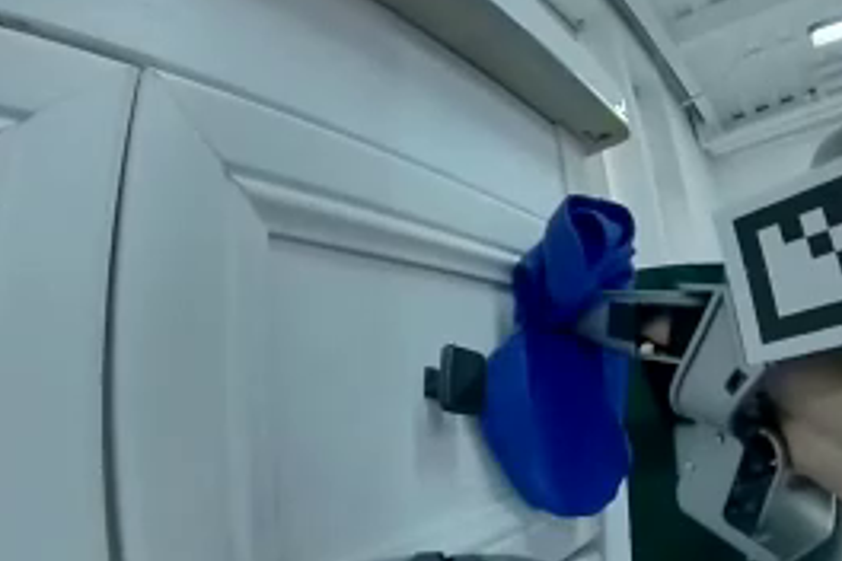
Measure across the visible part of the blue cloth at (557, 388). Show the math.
Physical span: about 16.6 cm
Opposite edges: (555, 514), (560, 208)
Span in the image = sqrt((560 - 555)^2 + (514 - 208)^2) = 306 px
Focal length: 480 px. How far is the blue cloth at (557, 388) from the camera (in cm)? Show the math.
Distance = focal length * physical span / span in the image = 480 * 16.6 / 306 = 26.0 cm
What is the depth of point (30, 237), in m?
0.107
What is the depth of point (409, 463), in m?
0.209
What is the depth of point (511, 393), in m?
0.246
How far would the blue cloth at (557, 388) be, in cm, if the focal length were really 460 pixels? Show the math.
Distance = focal length * physical span / span in the image = 460 * 16.6 / 306 = 25.0 cm
